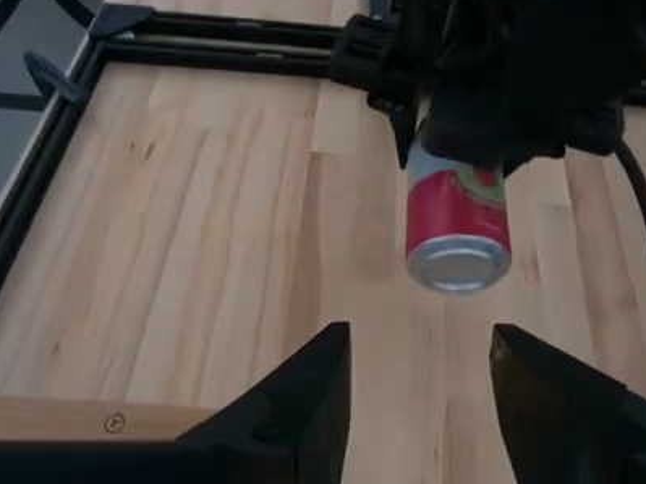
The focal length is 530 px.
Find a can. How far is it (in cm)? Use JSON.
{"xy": [459, 242], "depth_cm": 30.4}
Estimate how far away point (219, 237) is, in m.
0.489
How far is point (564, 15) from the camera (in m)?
0.197
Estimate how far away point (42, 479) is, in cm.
3.6
